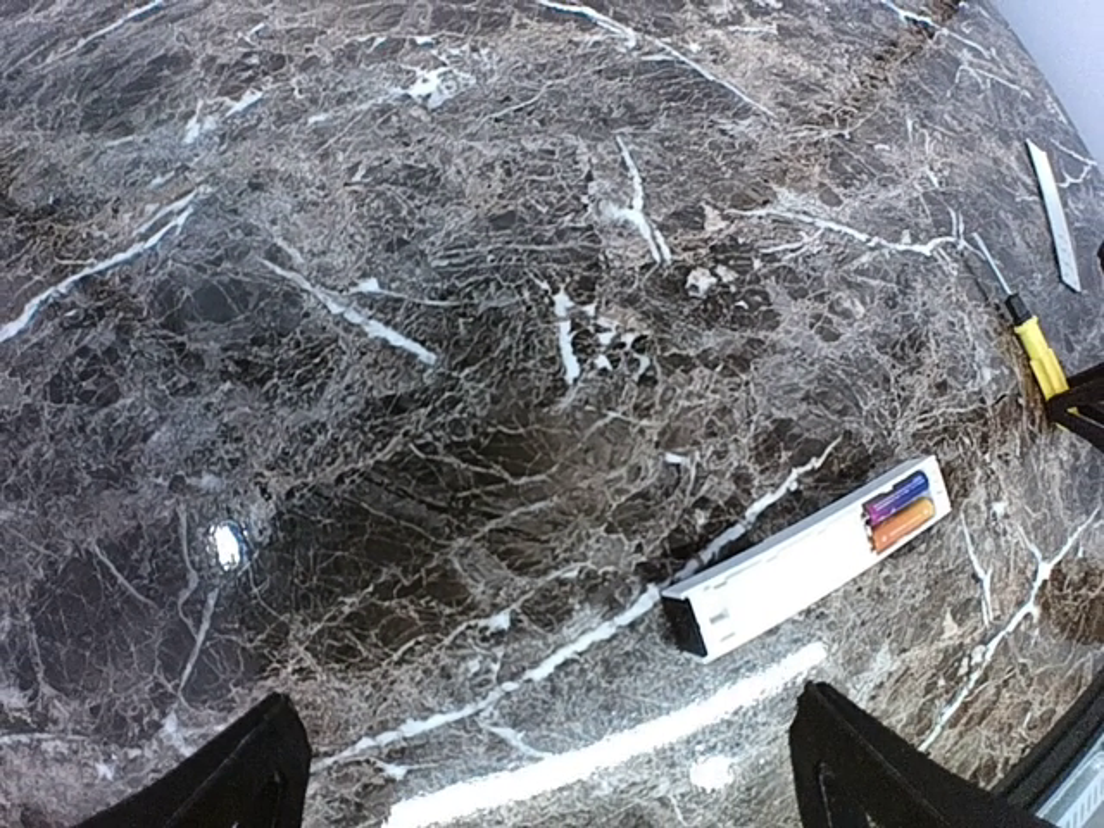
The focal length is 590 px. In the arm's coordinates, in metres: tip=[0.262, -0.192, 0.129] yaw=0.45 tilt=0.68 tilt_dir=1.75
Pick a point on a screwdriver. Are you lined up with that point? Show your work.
Screwdriver: pixel (1047, 371)
Where the gripper would land if lowered vertically: (482, 638)
Error right in the image ≈ 0.361 m
Error up in the image ≈ 0.120 m
Image right, in the arm's axes = (cos(yaw), sin(yaw)) = (cos(0.45), sin(0.45)) = (0.900, 0.435)
Image up, in the arm's axes = (-sin(yaw), cos(yaw)) = (-0.435, 0.900)
Move = error right × image right + error up × image up = 0.361 × (0.900, 0.435) + 0.120 × (-0.435, 0.900) = (0.273, 0.265) m
New position = tip + move = (0.262, -0.192) + (0.273, 0.265) = (0.535, 0.073) m
Length of the move = √(0.273² + 0.265²) = 0.380 m
Lined up (within 0.02 m)? 0.380 ≥ 0.02, so no
